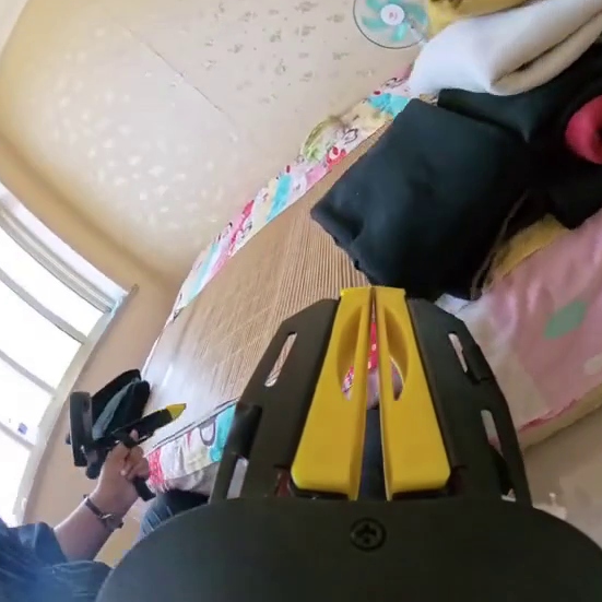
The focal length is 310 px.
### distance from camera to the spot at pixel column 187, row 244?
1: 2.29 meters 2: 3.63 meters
1

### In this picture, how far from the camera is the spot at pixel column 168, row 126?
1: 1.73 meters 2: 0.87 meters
1

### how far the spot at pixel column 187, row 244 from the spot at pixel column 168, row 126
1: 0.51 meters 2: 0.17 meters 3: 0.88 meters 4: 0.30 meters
3

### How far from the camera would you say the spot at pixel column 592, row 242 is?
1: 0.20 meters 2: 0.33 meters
1

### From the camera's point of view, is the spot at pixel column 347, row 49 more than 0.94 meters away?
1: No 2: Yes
2

